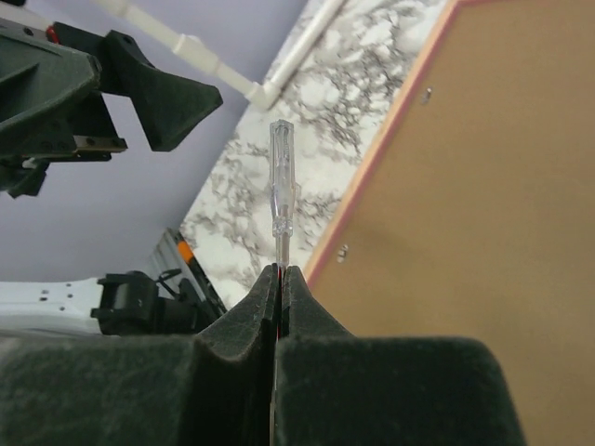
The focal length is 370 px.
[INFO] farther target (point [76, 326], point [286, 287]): Point [76, 326].
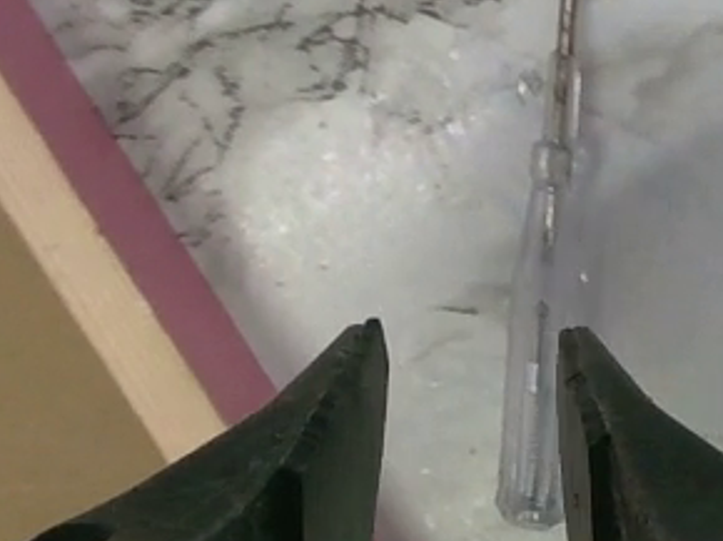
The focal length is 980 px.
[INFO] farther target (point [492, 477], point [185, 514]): Point [492, 477].
